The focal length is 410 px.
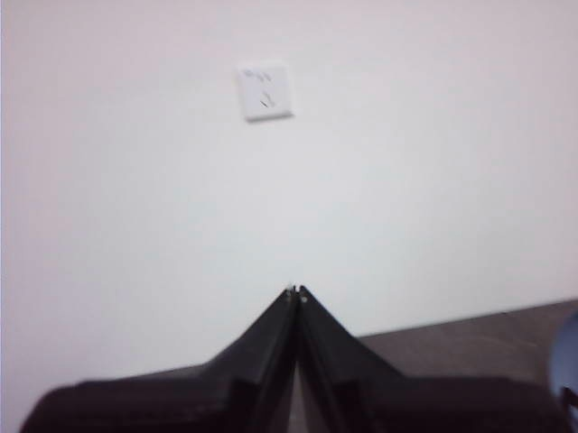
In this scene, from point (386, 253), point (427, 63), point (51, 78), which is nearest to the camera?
point (51, 78)

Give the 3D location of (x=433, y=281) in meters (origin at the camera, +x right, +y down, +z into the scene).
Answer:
(0.295, 0.138, 0.877)

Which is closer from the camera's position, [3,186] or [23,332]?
[3,186]

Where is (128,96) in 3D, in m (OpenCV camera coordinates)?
(-0.291, -0.210, 0.719)

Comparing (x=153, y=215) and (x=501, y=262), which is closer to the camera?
(x=153, y=215)

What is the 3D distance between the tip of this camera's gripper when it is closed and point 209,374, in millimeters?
56

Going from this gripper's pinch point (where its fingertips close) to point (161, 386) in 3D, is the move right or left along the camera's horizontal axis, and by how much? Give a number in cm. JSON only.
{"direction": "left", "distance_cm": 1.8}

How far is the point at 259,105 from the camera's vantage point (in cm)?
74.7

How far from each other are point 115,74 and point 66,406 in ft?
2.499

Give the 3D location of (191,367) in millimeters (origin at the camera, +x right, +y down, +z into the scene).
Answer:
(-209, 303, 829)

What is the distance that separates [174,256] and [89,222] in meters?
0.162

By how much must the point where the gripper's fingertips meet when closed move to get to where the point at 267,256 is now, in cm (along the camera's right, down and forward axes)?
(-5.5, 5.1, 67.9)

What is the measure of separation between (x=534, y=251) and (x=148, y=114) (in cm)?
82.5

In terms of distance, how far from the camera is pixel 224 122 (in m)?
0.746

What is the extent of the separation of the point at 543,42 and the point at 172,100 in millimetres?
700

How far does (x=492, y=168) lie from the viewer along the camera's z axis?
0.824 metres

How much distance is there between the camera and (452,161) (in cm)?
81.2

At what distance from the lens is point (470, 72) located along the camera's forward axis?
0.775 m

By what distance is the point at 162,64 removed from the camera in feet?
2.341

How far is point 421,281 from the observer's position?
2.867 ft

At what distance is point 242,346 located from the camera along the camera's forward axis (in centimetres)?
9.1

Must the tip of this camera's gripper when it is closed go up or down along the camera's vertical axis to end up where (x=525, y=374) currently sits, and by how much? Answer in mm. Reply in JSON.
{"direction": "down", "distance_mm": 232}

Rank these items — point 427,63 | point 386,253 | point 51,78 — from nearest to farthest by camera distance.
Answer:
point 51,78, point 427,63, point 386,253

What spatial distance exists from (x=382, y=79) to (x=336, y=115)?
10.5 cm

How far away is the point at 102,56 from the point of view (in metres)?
0.700

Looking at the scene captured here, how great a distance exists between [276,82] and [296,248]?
317 mm

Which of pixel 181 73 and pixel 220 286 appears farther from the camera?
pixel 220 286
